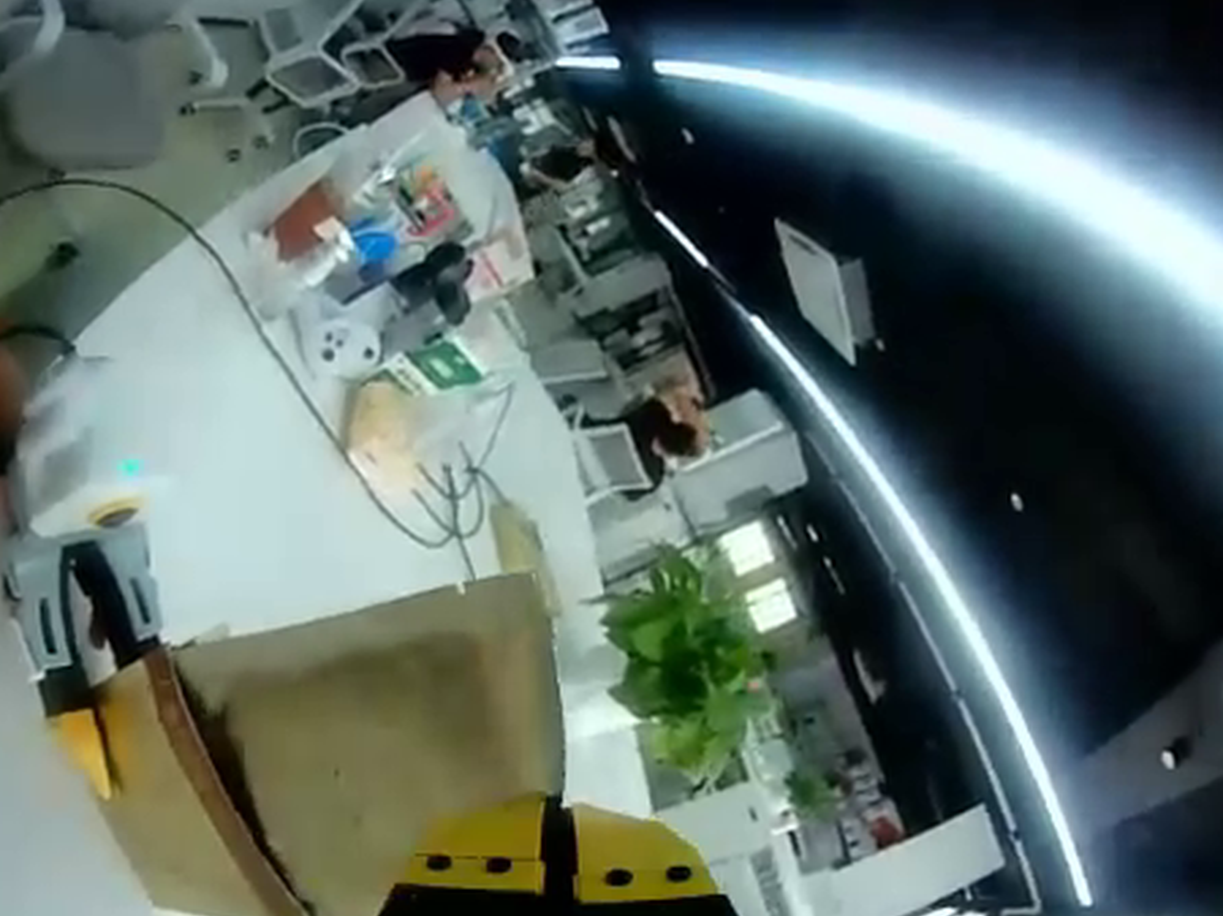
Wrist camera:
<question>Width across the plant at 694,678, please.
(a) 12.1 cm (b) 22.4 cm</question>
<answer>b</answer>
